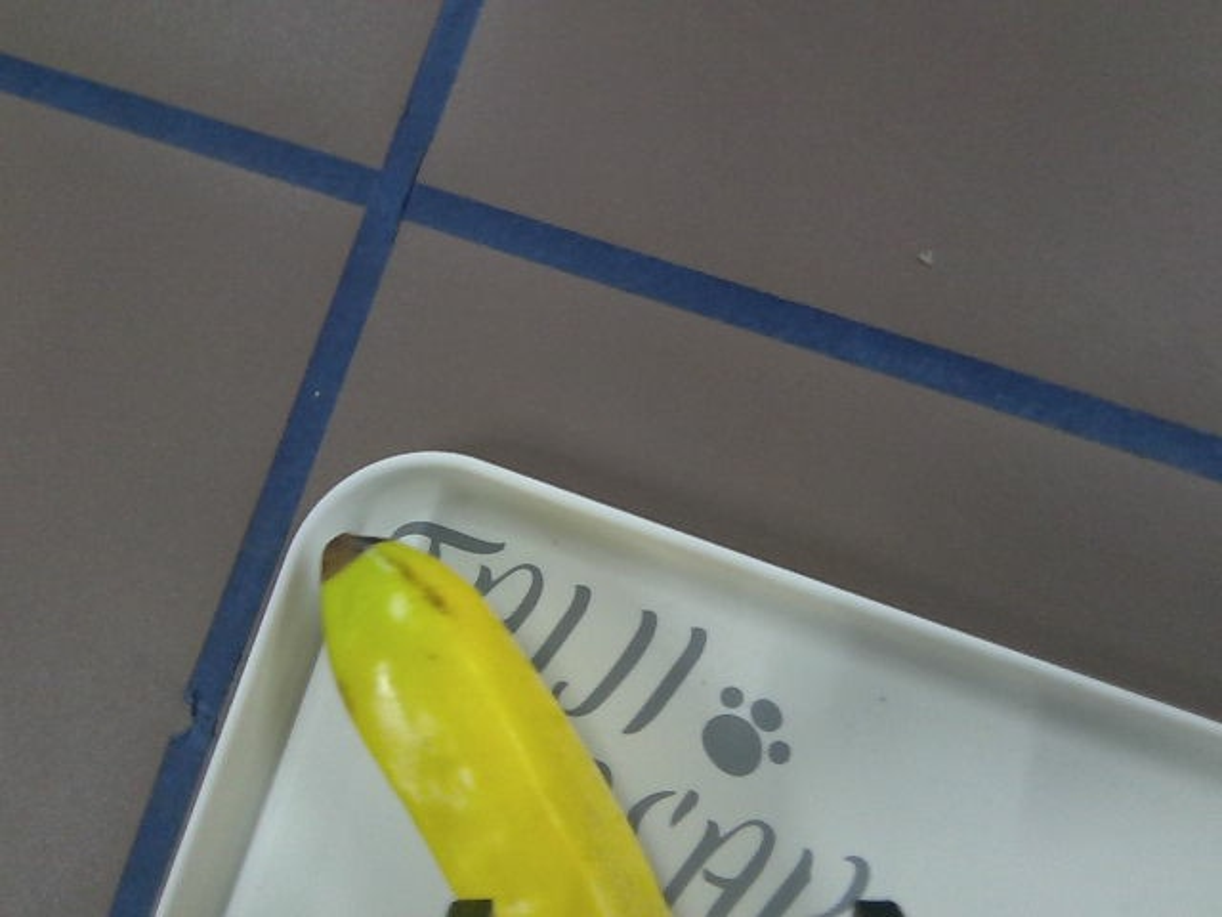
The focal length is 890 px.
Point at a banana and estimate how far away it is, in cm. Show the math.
Pixel: (493, 774)
Edge pixels: (393, 790), (551, 696)
Apparent span = √((551 - 393)² + (790 - 696)²) = 184 px
True span ≈ 3.7 cm
Distance from the camera = focal length · true span / apparent span = 890 · 3.7 / 184 = 17.9 cm
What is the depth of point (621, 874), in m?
0.178
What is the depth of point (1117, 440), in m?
0.199
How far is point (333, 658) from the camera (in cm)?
18.9
